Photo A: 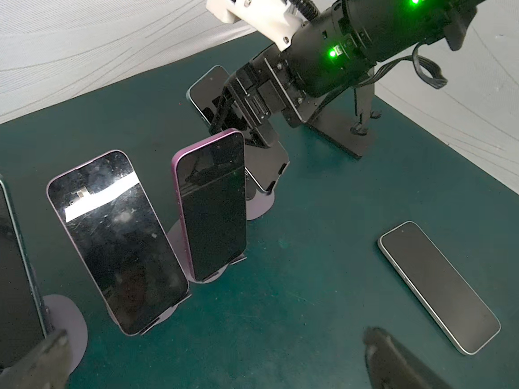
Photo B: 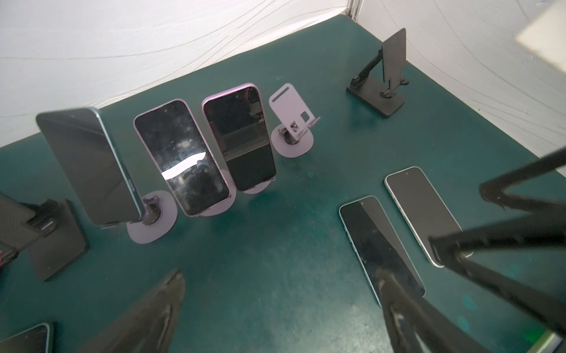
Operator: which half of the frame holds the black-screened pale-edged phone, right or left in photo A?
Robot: Right
